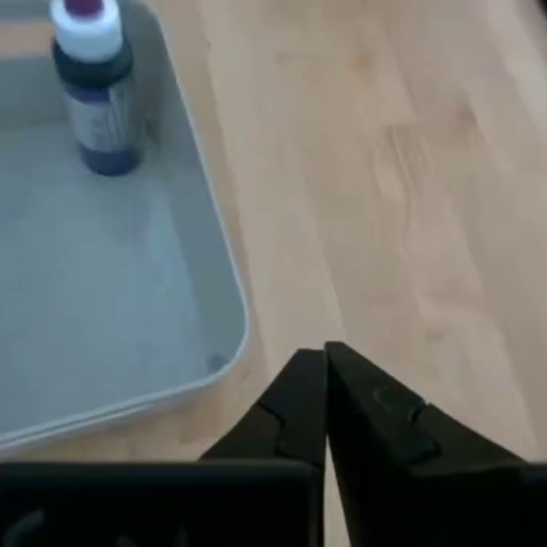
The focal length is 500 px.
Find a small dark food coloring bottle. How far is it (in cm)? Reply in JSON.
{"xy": [93, 50], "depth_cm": 20.7}
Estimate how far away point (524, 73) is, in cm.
39.0
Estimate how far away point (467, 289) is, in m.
0.299
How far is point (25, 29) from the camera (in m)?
0.319
